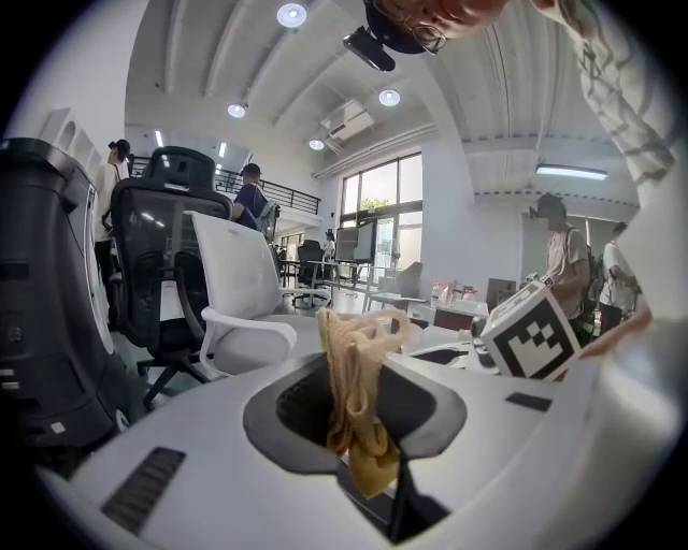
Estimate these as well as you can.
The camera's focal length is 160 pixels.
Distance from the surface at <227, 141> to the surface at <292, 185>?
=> That's roughly 111 inches.
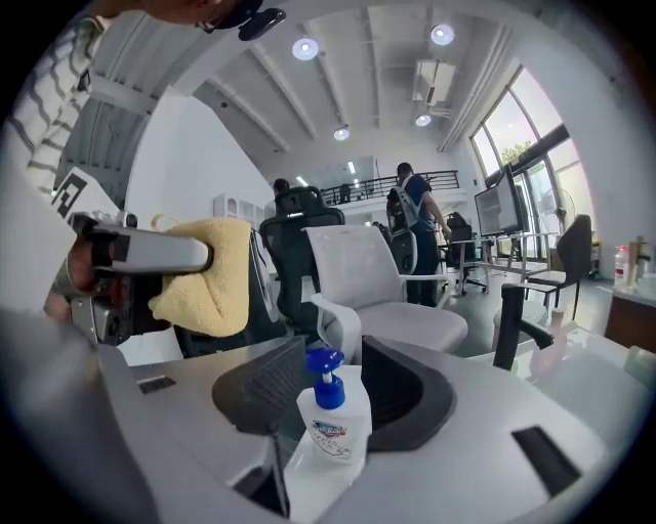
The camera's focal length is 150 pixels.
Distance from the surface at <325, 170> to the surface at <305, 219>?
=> That's roughly 232 inches.
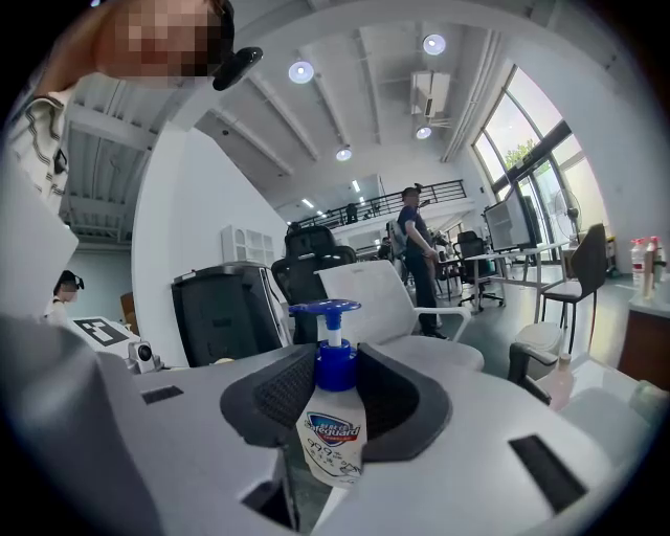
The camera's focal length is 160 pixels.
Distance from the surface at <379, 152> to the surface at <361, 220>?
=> That's roughly 113 inches.
